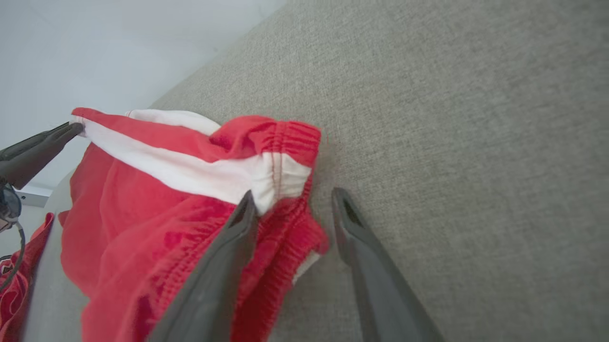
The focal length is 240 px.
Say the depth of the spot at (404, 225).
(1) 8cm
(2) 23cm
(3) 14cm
(1)
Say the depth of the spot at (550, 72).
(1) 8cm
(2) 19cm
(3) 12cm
(1)
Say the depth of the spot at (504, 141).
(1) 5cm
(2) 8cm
(2)
